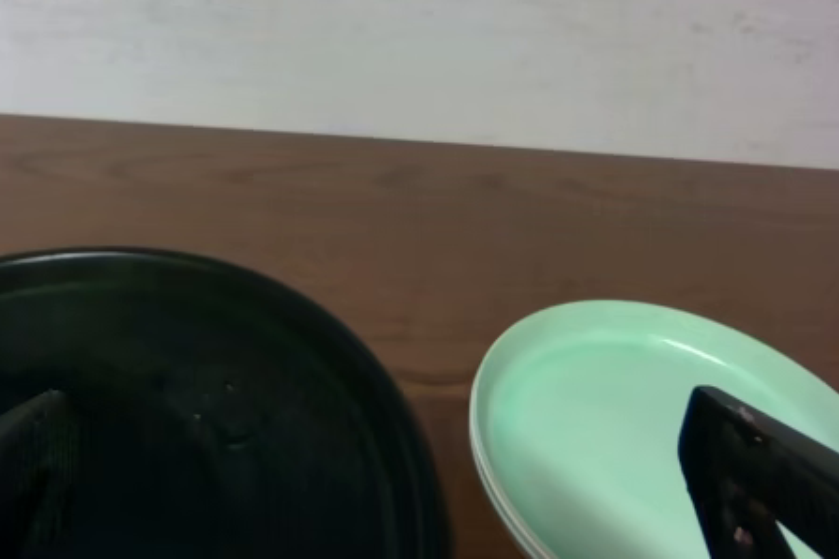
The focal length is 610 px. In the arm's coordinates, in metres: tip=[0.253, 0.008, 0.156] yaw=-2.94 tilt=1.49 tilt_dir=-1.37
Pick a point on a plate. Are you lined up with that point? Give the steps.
Plate: at (595, 364)
Spot straight below the gripper: below the image
Offset right in the image ≈ 0.127 m
Offset up in the image ≈ 0.188 m
Image right, in the arm's axes = (cos(yaw), sin(yaw)) = (cos(-2.94), sin(-2.94)) = (-0.980, -0.200)
Image up, in the arm's axes = (-sin(yaw), cos(yaw)) = (0.200, -0.980)
Move = offset right * image right + offset up * image up = 0.127 * (-0.980, -0.200) + 0.188 * (0.200, -0.980) = (-0.087, -0.210) m
Target = tip + move = (0.253, 0.008) + (-0.087, -0.210) = (0.166, -0.202) m
Length of the move = sqrt((-0.087)^2 + (-0.210)^2) = 0.227 m
Lined up (within 0.02 m)? 0.227 >= 0.02, so no
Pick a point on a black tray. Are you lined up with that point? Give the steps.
Black tray: at (254, 453)
Spot straight below the gripper: below the image
Offset right in the image ≈ -0.049 m
Offset up in the image ≈ 0.127 m
Image right, in the arm's axes = (cos(yaw), sin(yaw)) = (cos(-2.94), sin(-2.94)) = (-0.980, -0.200)
Image up, in the arm's axes = (-sin(yaw), cos(yaw)) = (0.200, -0.980)
Move = offset right * image right + offset up * image up = -0.049 * (-0.980, -0.200) + 0.127 * (0.200, -0.980) = (0.073, -0.115) m
Target = tip + move = (0.253, 0.008) + (0.073, -0.115) = (0.326, -0.107) m
Length of the move = sqrt(0.073^2 + (-0.115)^2) = 0.136 m
Lined up (within 0.02 m)? 0.136 >= 0.02, so no
